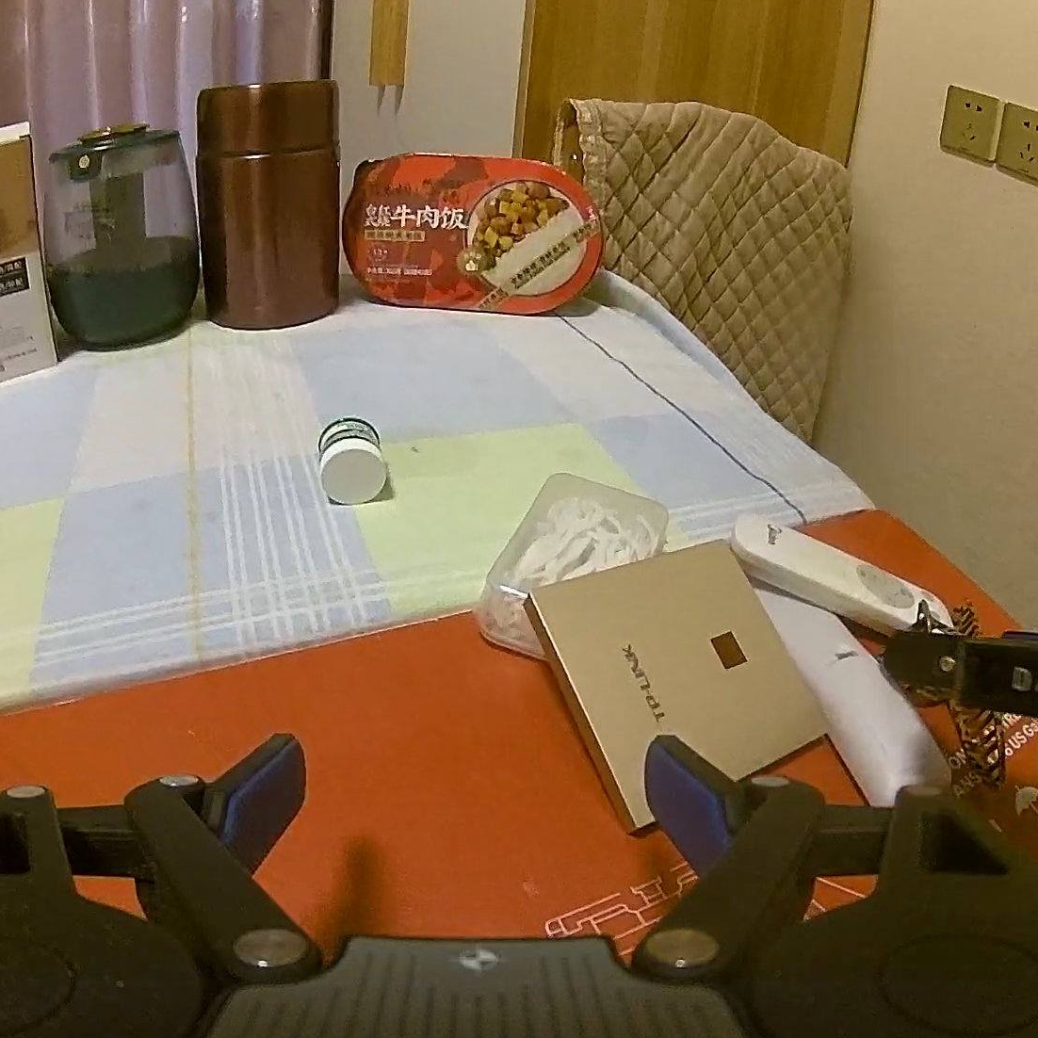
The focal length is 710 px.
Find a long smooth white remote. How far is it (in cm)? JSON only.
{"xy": [866, 710], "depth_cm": 22.7}
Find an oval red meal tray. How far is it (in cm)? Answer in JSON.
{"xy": [477, 234], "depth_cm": 51.9}
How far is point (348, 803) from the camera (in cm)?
20.9
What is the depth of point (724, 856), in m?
0.08
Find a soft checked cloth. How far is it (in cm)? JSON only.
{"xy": [195, 486], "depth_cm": 33.5}
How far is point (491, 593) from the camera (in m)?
0.26
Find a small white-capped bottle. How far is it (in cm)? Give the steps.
Position in the image: (352, 462)
Edge pixels: (343, 419), (360, 504)
Span in the image = √((360 − 343)² + (504 − 419)²) = 87 px
Real span ≈ 4.3 cm
Depth = focal length × real span / span in the image = 710 × 4.3 / 87 = 35.1 cm
